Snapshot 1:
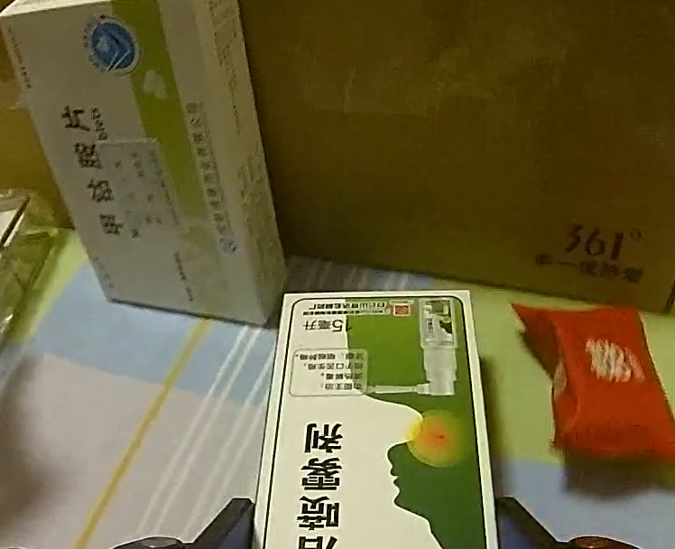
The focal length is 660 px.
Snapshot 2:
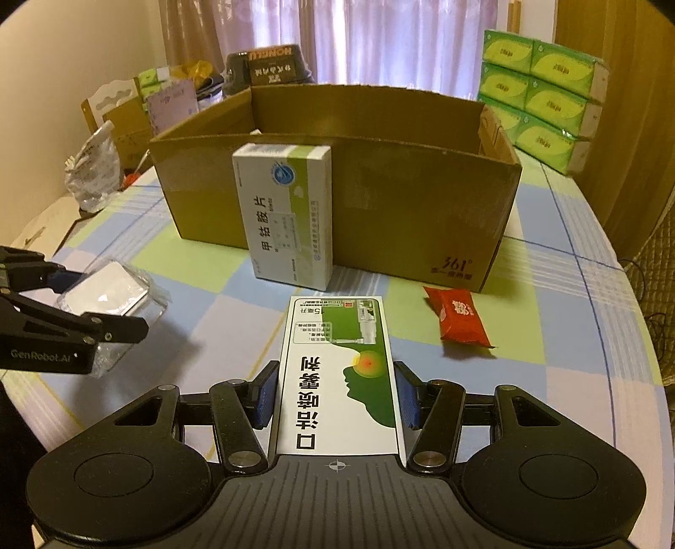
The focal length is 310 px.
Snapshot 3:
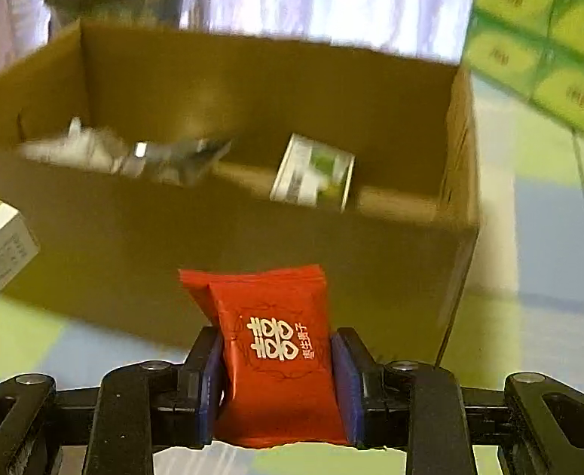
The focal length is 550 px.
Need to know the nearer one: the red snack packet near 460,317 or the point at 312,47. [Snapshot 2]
the red snack packet near 460,317

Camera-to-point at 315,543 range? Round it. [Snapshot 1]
around 12 cm

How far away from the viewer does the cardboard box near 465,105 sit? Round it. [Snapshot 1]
around 18 cm

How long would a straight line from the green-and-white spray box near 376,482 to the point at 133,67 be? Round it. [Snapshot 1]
around 13 cm

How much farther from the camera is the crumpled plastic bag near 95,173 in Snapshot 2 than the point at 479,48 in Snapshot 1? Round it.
71 cm

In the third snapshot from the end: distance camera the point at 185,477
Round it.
around 19 cm

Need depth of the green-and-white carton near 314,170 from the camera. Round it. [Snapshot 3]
around 43 cm

